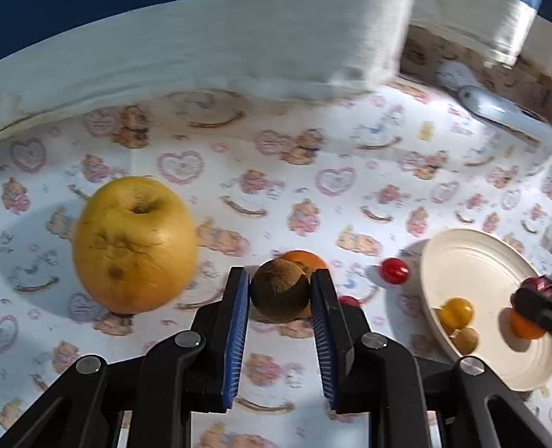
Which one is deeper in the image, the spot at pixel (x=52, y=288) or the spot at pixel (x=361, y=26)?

the spot at pixel (x=52, y=288)

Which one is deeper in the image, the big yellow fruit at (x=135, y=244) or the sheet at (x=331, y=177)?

the sheet

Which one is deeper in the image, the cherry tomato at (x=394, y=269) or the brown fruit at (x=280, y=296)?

the cherry tomato

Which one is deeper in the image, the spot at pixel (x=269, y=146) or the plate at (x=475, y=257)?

the plate at (x=475, y=257)

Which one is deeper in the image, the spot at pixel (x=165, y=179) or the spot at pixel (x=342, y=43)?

the spot at pixel (x=165, y=179)

